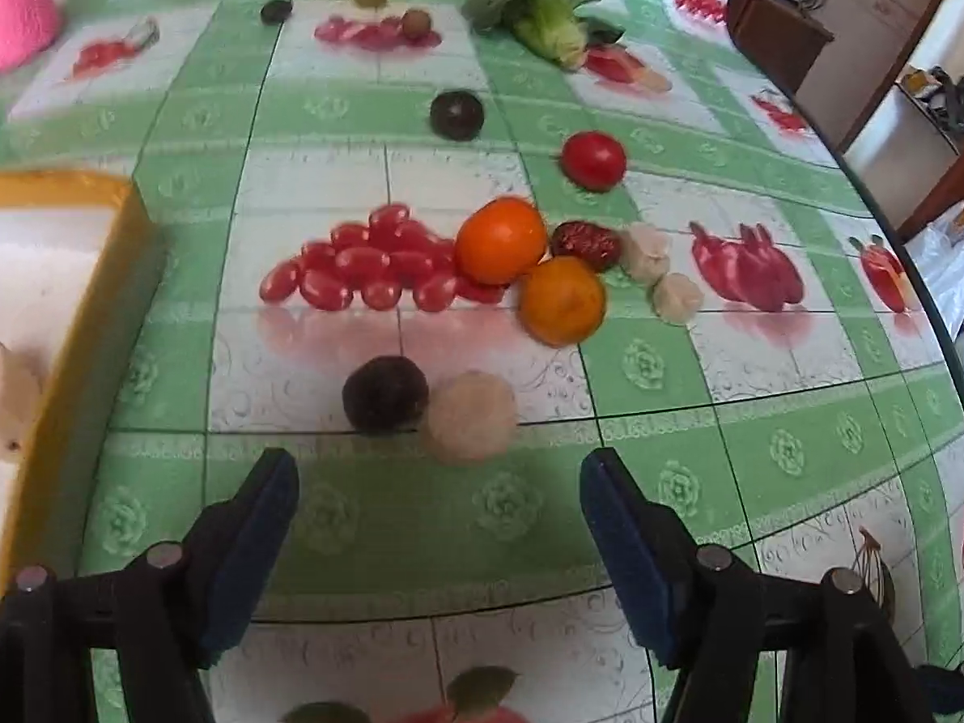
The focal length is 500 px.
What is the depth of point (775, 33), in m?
0.999
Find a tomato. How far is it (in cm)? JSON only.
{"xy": [593, 160], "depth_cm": 22.0}
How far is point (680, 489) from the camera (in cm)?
16.1
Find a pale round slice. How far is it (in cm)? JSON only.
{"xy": [470, 419], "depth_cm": 14.8}
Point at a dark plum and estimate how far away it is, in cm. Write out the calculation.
Location: (385, 395)
Edge pixels: (343, 409), (426, 381)
Size in pixels = sqrt((426 - 343)^2 + (409 - 381)^2) = 88 px
Actual size: about 2.6 cm
Depth = focal length * actual size / size in pixels = 500 * 2.6 / 88 = 14.8 cm
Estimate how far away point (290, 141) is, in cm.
22.3
